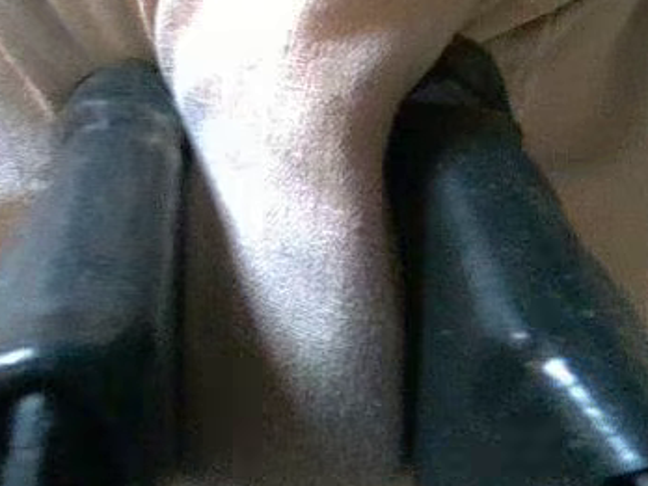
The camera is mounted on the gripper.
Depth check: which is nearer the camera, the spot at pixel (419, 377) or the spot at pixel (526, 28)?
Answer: The spot at pixel (419, 377).
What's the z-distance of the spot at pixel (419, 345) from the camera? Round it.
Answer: Approx. 6 cm.
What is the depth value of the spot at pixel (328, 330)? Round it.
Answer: Approx. 6 cm.
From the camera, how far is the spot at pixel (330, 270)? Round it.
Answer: Approx. 6 cm.
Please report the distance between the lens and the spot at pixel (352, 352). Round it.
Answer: Approx. 6 cm.
